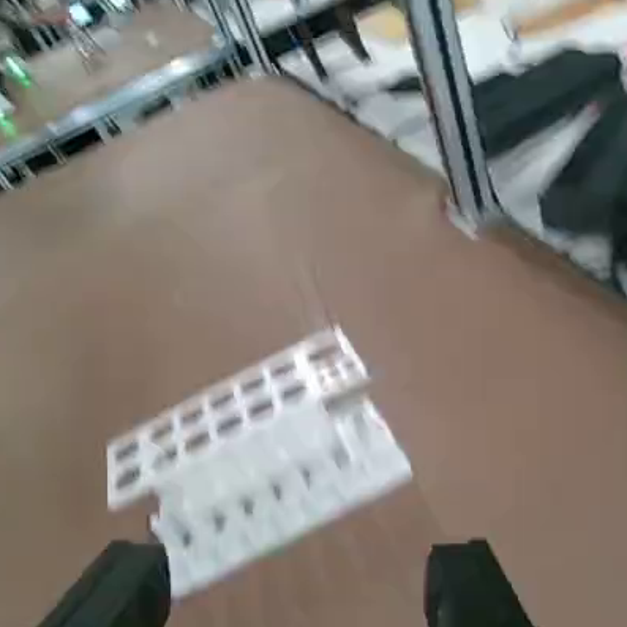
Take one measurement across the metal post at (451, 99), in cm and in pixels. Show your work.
True size ≈ 4.8 cm
Edges: (428, 105), (471, 95)
Size in the image = √((471 - 428)² + (105 - 95)²) = 44 px
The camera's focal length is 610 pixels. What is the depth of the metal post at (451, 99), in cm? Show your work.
Distance from the camera = focal length × true size / size in the image = 610 × 4.8 / 44 = 66.5 cm
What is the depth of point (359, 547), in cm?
47.1
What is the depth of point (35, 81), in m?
3.238
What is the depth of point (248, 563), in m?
0.493
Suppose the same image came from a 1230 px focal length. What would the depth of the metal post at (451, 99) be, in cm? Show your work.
Distance from the camera = focal length × true size / size in the image = 1230 × 4.8 / 44 = 134.2 cm
